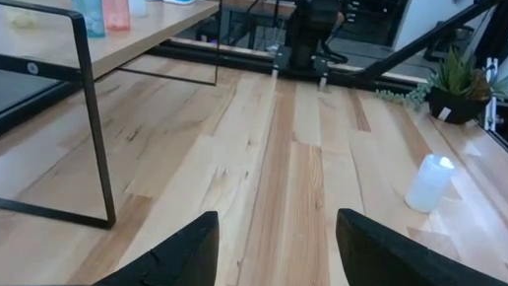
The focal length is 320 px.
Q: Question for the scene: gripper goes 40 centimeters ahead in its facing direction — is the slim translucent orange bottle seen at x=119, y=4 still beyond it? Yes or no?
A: no
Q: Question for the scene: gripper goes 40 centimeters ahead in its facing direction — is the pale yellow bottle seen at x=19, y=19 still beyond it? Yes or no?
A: no
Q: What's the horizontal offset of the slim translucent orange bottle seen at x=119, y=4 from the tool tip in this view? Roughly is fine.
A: Maybe 13 centimeters to the left.
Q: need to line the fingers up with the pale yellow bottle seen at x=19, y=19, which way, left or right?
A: Hmm, left.
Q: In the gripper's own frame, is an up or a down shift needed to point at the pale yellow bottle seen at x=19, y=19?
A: Move up.
